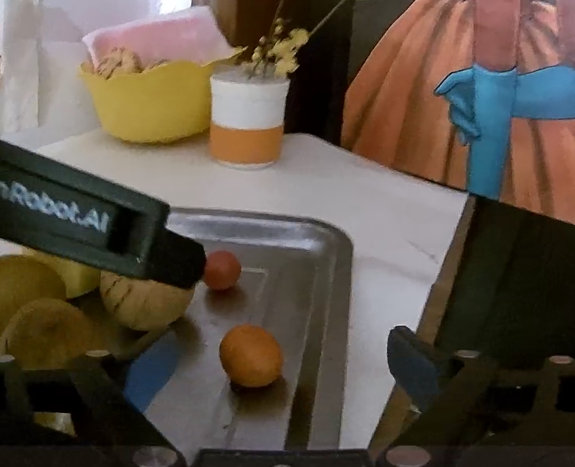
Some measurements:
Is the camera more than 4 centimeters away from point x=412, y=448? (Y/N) Y
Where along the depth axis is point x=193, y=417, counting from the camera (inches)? 6.9 inches
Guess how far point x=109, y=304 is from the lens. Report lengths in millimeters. 206 millimeters
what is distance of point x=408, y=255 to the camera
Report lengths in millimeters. 330 millimeters
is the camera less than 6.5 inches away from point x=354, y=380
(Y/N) N
